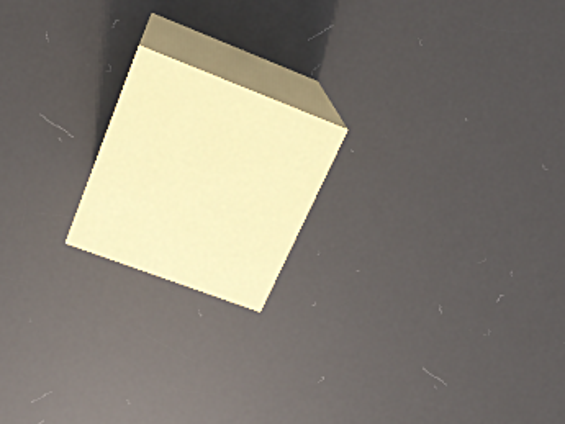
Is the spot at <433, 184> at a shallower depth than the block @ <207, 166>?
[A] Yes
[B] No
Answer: B
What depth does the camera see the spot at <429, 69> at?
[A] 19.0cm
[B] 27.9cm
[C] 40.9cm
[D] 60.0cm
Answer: B
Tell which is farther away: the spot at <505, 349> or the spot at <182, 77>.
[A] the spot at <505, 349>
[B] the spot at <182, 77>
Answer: A
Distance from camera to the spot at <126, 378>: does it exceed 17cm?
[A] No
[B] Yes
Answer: B
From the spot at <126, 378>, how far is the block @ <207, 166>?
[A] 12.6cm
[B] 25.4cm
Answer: A
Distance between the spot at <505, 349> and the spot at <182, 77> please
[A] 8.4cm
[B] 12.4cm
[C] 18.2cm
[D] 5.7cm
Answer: C
